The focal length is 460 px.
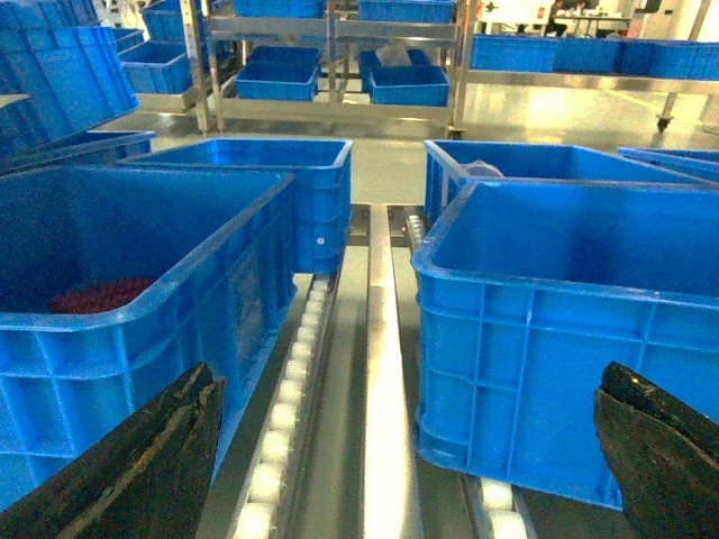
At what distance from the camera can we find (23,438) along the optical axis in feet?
0.792

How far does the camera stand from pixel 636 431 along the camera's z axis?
3.53 inches

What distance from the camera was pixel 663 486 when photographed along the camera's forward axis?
0.082 m

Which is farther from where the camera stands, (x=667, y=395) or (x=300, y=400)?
(x=300, y=400)

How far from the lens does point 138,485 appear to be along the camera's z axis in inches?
2.79

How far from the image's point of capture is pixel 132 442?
7.2cm

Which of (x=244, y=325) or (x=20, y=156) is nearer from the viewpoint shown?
(x=244, y=325)

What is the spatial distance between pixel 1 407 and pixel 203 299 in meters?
0.117

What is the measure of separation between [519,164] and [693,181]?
0.333 m

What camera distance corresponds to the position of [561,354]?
0.893ft

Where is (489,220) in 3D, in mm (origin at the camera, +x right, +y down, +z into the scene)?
(152, -76, 577)

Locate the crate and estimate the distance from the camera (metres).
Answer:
(562, 338), 0.268 metres

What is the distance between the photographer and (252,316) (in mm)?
430

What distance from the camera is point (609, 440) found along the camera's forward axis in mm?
98

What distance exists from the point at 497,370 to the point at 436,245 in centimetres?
9.7

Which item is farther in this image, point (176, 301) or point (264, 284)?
point (264, 284)

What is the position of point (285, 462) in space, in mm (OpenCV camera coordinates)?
(-67, 147, 363)

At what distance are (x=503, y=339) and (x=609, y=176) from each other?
2.168ft
